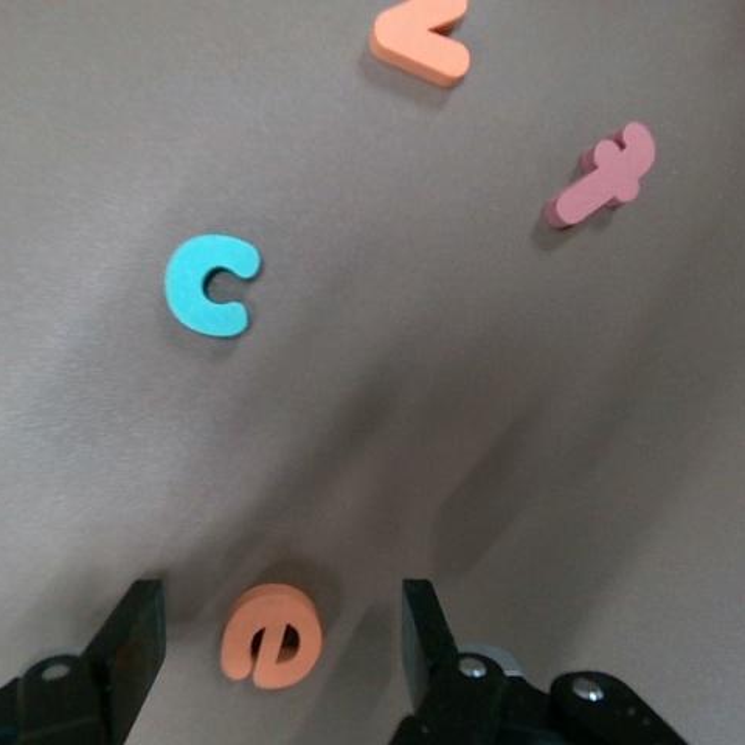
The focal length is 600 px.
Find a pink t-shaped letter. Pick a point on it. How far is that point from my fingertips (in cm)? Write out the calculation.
Where the fingertips would meet: pixel (282, 606), depth ≈ 16.4 cm
Pink t-shaped letter: pixel (602, 176), depth ≈ 15.6 cm
Ahead = object depth - fingertip depth = 15.6 - 16.4 = -0.8 cm
Right of the fingertips ≈ 8.4 cm
Down from the fingertips ≈ -11.5 cm
Distance = √(ahead² + right² + down²) = √((-0.8)² + 8.4² + (-11.5)²) = 14.3 cm
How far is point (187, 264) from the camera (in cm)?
14.4
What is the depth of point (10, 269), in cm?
14.6
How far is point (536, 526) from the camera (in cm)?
16.6
